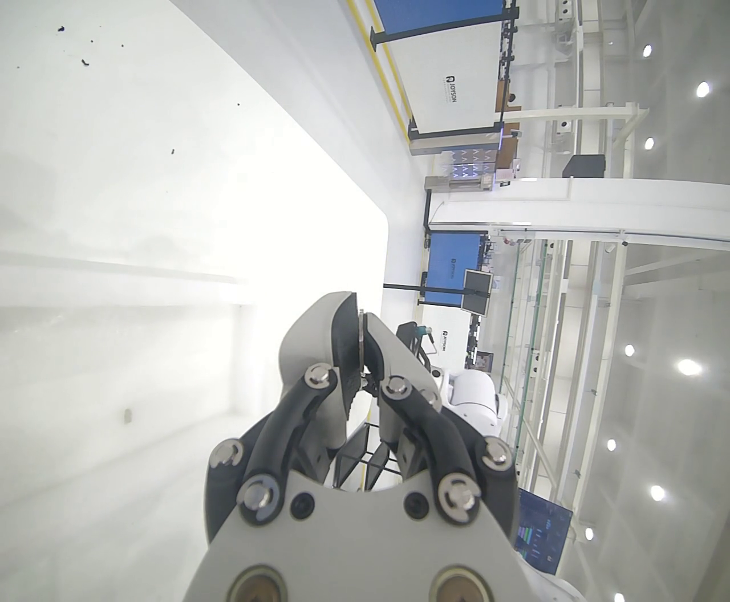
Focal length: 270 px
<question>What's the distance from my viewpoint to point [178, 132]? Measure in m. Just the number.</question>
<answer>0.22</answer>
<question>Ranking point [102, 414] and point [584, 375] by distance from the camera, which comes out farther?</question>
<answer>point [584, 375]</answer>
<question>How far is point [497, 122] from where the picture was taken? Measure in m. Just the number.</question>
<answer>3.07</answer>
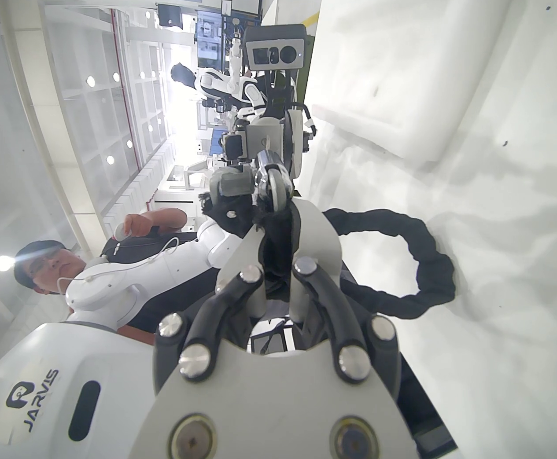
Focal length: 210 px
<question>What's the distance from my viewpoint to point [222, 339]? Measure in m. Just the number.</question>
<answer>0.07</answer>
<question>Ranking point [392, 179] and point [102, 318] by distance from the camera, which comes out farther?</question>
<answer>point [102, 318]</answer>
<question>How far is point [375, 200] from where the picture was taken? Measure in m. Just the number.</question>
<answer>0.30</answer>
